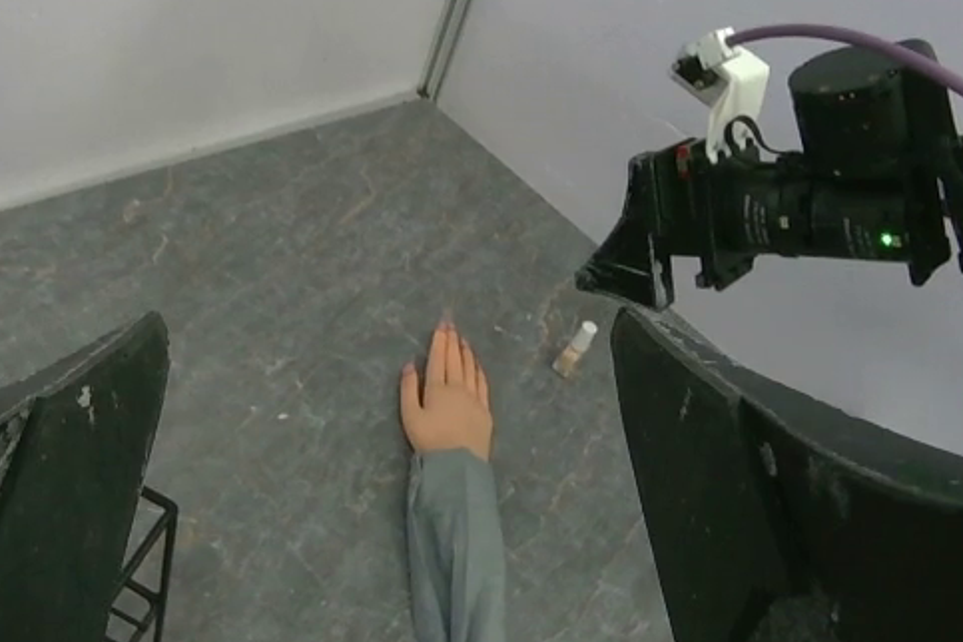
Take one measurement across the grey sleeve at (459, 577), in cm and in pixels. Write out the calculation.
True size ≈ 7.5 cm
Edge pixels: (410, 581), (506, 575)
Size in the image = √((506 − 410)² + (581 − 575)²) = 96 px
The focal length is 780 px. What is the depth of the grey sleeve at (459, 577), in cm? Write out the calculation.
Distance = focal length × true size ÷ size in the image = 780 × 7.5 ÷ 96 = 60.9 cm
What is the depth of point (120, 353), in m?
0.125
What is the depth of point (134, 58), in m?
0.819
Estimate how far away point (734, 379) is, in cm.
10.7
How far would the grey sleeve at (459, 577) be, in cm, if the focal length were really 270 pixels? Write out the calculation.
Distance = focal length × true size ÷ size in the image = 270 × 7.5 ÷ 96 = 21.1 cm
